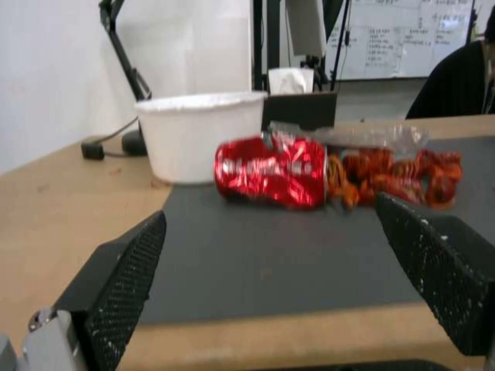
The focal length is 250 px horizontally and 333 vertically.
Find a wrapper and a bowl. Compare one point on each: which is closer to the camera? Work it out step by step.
Wrapper: at (270, 172), depth ~ 31.5 cm
Bowl: at (200, 136), depth ~ 35.4 cm
Comparison: 31.5 < 35.4
Answer: wrapper
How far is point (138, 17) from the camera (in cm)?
70.1
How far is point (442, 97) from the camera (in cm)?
162.0
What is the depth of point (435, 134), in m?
0.620
